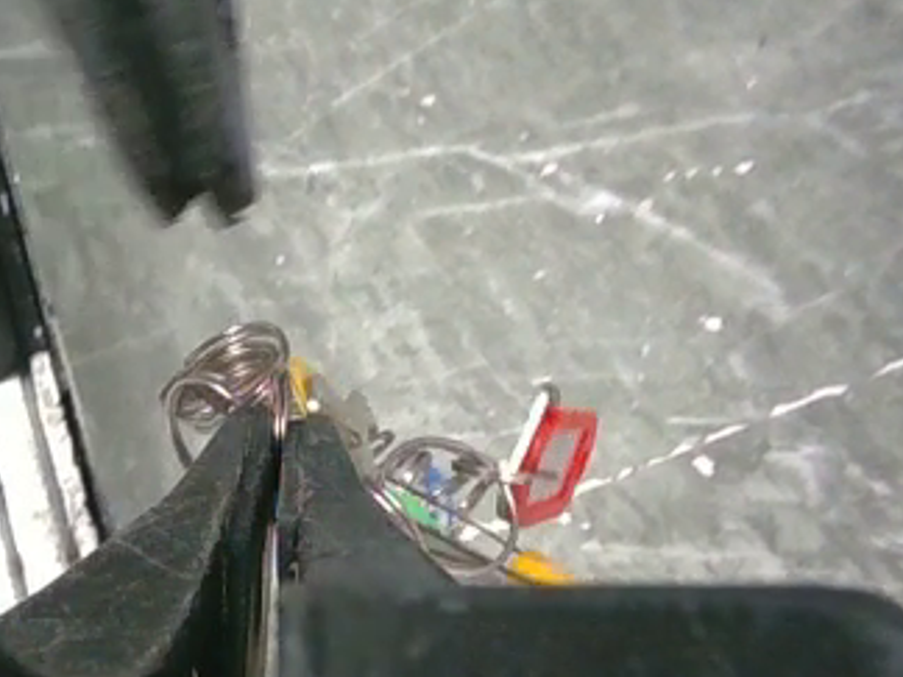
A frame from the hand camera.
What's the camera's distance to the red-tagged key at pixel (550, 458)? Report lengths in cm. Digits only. 46.5
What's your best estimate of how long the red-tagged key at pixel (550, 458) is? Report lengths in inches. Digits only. 2.1
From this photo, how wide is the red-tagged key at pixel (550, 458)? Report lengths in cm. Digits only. 2.9
